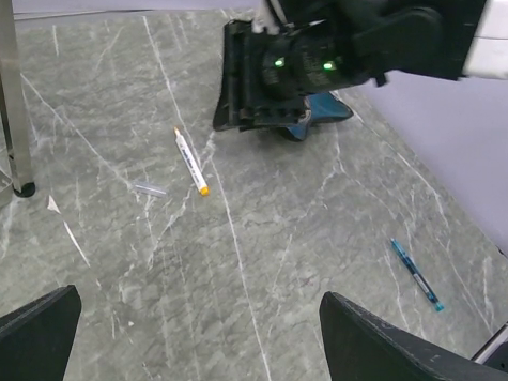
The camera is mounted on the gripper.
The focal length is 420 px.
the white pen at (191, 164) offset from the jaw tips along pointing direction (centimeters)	36.2
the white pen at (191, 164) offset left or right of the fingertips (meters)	left: 0.031
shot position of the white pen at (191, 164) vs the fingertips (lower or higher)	higher
